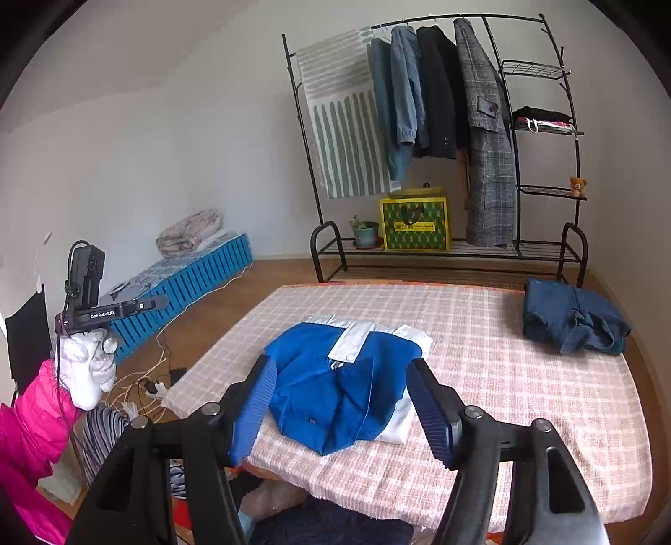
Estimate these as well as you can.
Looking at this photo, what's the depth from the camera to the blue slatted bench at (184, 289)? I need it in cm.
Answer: 180.1
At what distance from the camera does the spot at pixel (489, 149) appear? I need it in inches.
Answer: 30.8
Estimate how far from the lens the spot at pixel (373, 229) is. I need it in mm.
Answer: 1378
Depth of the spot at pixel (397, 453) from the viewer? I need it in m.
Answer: 0.352
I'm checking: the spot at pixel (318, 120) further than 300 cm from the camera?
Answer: No.
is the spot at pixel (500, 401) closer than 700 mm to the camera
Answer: Yes.
